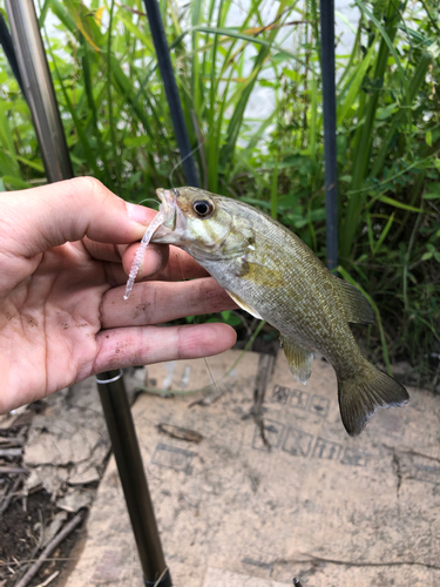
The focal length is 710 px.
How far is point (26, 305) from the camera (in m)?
0.39
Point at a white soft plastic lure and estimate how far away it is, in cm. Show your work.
Location: (142, 251)
Opposite edges: (123, 297), (160, 211)
Span in the image = sqrt((160 - 123)**2 + (297 - 211)**2) = 94 px
True span ~ 4.2 cm
Depth = focal length * true span / span in the image = 710 * 4.2 / 94 = 31.7 cm
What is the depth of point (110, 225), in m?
0.34
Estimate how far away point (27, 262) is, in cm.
35.8
